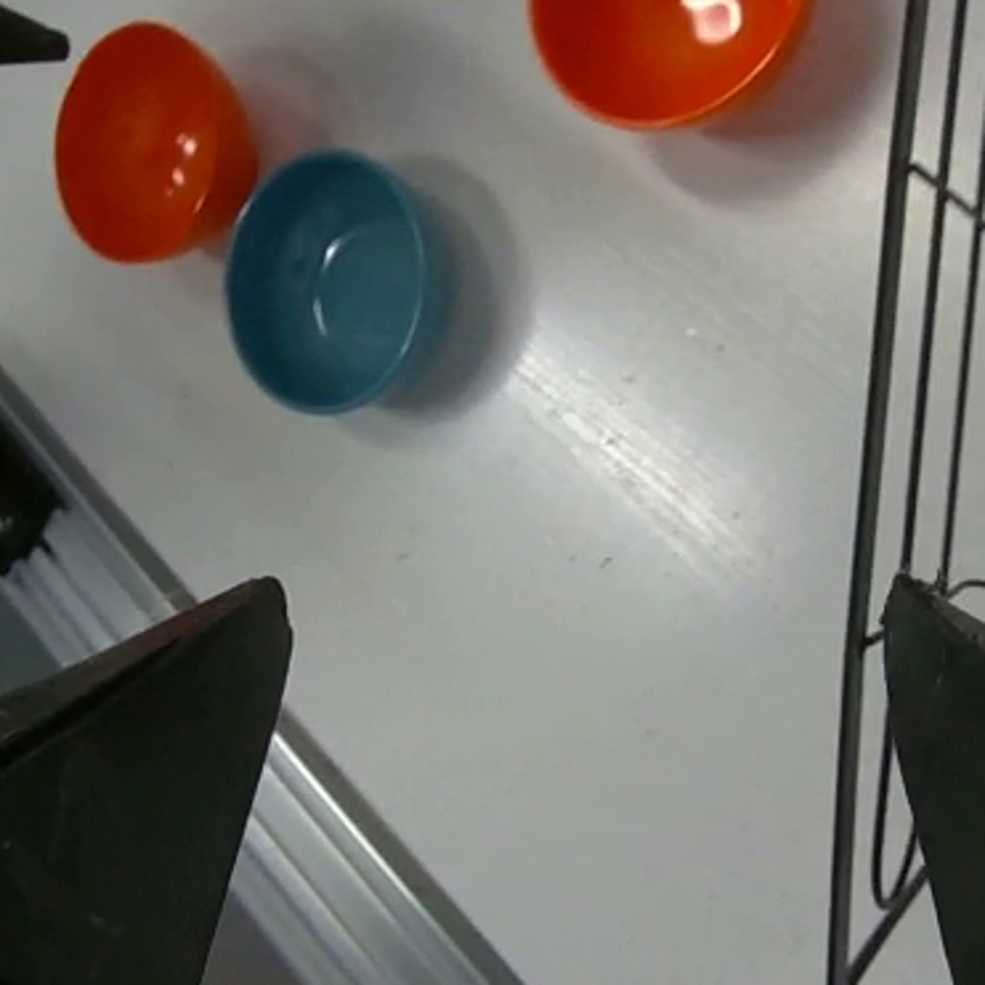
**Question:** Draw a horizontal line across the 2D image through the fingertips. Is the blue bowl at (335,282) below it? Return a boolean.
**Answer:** false

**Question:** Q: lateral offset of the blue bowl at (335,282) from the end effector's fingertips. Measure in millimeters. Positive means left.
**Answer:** 134

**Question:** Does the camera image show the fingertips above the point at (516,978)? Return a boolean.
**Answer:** true

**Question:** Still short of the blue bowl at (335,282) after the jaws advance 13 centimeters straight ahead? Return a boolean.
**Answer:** true

